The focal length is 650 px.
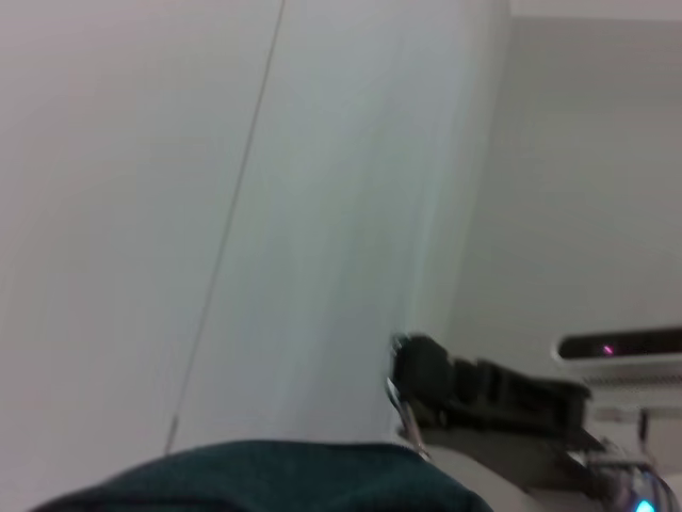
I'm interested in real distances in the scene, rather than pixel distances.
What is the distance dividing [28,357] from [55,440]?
0.254 feet

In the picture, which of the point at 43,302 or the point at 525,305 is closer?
the point at 43,302

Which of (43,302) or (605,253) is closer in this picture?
(43,302)

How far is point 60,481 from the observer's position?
50.2cm

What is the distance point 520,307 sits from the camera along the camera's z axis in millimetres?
1493

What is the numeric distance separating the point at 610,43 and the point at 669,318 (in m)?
0.637

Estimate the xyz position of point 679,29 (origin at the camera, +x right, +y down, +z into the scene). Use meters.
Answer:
(0.776, -0.516, 1.471)

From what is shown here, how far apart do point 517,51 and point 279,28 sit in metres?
1.065

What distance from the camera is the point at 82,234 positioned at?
471mm

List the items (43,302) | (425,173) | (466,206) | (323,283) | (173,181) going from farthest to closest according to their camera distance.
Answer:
(466,206)
(425,173)
(323,283)
(173,181)
(43,302)

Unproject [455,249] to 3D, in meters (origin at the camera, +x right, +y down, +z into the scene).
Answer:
(0.268, -0.021, 1.434)

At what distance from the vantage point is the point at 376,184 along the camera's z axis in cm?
95.2

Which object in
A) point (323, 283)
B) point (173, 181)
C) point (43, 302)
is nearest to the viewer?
point (43, 302)

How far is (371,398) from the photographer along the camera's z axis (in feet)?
3.674

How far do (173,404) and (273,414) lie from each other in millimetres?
213

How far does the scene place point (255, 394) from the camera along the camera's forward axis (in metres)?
0.750

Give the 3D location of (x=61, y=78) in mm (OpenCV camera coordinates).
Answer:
(-180, -119, 432)

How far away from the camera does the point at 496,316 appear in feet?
4.929

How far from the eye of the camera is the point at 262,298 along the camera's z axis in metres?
0.719

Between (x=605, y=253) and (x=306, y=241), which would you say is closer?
(x=306, y=241)

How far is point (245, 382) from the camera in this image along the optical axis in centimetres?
72.6

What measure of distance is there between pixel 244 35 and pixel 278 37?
6.1cm

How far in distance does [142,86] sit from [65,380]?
22.7 centimetres
